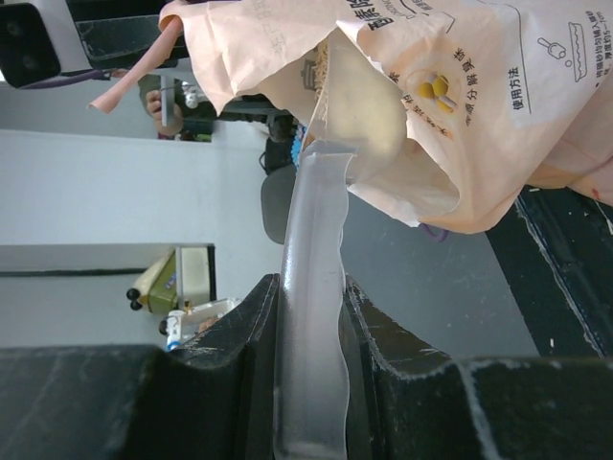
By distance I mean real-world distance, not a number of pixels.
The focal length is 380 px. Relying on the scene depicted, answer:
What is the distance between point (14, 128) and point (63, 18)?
295.5cm

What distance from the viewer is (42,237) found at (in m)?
2.12

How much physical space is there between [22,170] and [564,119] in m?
2.85

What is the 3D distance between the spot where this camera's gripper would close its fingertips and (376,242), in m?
0.44

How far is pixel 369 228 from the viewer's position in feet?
1.98

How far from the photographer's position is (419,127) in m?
0.16

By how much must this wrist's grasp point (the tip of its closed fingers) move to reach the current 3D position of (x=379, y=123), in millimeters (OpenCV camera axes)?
(31, -68, 18)

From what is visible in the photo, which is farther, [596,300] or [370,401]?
[596,300]

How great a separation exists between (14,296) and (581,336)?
2.81 m

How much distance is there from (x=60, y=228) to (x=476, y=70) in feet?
8.31

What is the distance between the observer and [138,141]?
2.63 metres

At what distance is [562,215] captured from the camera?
28.8cm

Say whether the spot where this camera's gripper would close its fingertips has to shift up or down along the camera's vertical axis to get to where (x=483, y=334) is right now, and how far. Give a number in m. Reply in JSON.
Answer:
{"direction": "down", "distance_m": 0.079}

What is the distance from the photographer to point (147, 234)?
231.3 cm

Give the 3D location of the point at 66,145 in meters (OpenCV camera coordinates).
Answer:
(-1.626, -0.595, 2.447)

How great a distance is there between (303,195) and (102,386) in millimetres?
113

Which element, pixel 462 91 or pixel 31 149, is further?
pixel 31 149

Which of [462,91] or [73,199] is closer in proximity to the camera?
[462,91]

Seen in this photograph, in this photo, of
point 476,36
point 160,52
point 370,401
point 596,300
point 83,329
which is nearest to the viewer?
point 370,401

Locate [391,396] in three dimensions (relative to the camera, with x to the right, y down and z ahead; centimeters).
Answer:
(1.0, 2.1, 4.8)

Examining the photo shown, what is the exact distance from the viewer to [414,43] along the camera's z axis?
16.2 cm

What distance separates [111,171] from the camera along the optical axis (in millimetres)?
2452

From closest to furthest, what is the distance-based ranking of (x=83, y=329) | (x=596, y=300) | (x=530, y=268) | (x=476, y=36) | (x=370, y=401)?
(x=370, y=401) < (x=476, y=36) < (x=596, y=300) < (x=530, y=268) < (x=83, y=329)

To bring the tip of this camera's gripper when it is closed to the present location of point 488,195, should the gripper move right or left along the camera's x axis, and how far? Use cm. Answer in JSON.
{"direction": "right", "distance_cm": 8.3}

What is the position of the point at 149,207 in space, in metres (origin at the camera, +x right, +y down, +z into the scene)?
(-1.052, -0.181, 2.405)

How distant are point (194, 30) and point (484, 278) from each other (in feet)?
1.05

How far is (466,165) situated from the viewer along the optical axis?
0.17 meters
